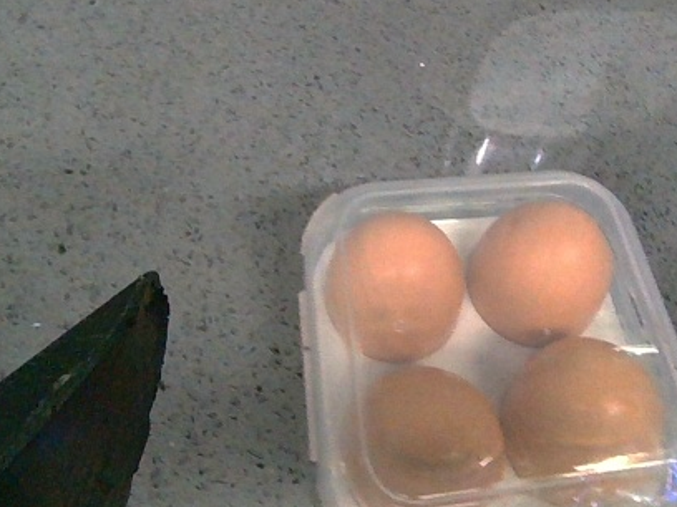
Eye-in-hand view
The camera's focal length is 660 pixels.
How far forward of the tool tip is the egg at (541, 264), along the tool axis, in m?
0.073
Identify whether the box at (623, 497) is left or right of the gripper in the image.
right
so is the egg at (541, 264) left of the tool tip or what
nope
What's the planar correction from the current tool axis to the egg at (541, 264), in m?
0.039 to the right, then 0.053 down
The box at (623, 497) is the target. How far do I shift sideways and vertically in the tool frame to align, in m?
0.052 to the right, then 0.085 down
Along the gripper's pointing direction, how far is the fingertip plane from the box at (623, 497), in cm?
2.2
